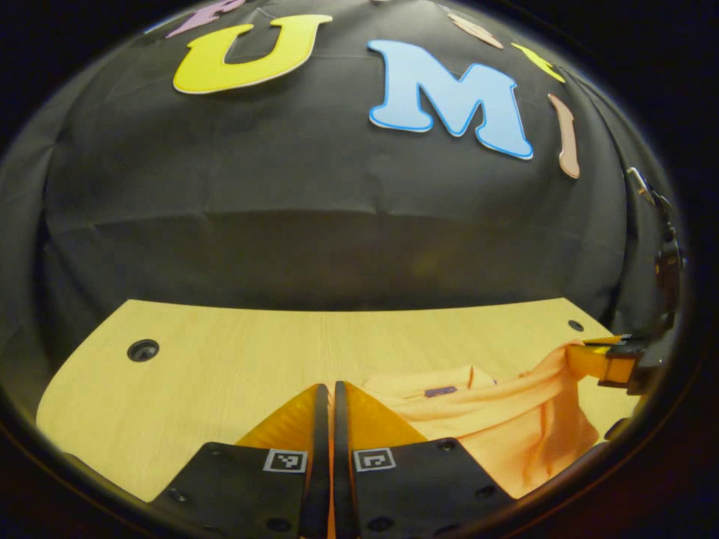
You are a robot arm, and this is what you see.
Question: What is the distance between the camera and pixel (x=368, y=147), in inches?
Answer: Around 15.5 in.

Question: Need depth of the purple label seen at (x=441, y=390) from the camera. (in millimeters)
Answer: Approximately 243 mm.

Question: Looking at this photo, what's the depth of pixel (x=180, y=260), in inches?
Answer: The depth is 15.0 in.

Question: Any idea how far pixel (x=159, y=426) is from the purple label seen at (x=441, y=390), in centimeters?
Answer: About 32.7 cm, straight-line.

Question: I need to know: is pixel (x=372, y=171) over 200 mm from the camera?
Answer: yes

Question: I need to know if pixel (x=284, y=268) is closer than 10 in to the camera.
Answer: no

